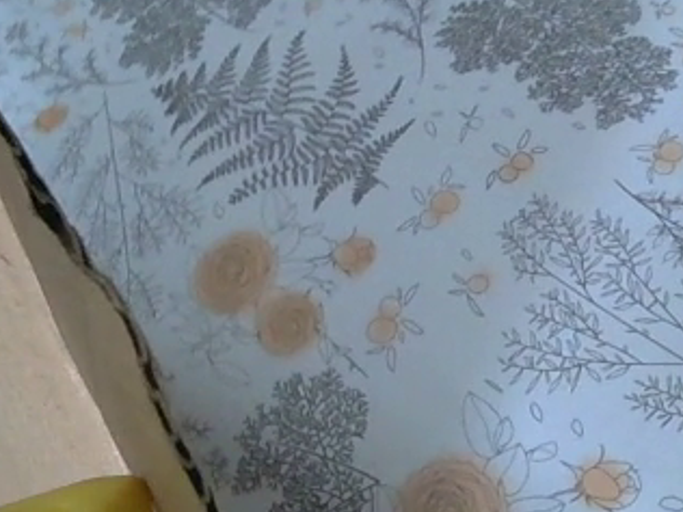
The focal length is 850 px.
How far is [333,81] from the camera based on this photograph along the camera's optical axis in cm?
41.6

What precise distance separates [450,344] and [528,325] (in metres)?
0.03

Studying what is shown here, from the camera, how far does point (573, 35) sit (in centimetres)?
37.3

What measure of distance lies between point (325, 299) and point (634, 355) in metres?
0.13

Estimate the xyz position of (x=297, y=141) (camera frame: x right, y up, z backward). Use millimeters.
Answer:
(-21, 55, -406)

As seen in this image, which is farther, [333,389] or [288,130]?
[288,130]

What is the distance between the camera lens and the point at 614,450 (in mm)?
283

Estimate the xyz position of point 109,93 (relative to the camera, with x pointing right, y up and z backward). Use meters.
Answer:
(-0.128, 0.090, -0.476)

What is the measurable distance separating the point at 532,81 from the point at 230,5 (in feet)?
0.63

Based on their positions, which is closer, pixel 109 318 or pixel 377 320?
pixel 109 318

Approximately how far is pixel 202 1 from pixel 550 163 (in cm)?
24.4

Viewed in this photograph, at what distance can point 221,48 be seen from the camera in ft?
1.51

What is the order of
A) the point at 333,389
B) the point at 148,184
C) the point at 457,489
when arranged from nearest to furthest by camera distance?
the point at 457,489 < the point at 333,389 < the point at 148,184

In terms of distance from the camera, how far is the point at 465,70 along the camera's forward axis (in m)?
0.39

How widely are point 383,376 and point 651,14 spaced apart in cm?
20.1

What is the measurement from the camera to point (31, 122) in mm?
491

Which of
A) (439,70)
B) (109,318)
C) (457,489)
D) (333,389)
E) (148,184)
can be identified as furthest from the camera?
(148,184)

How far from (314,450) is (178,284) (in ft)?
0.36

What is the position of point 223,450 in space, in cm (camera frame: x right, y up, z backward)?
(-4.5, -7.5, -34.3)

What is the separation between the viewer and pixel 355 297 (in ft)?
1.16

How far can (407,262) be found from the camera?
1.149 ft

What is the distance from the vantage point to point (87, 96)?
1.583 feet

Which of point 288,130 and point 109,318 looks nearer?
point 109,318
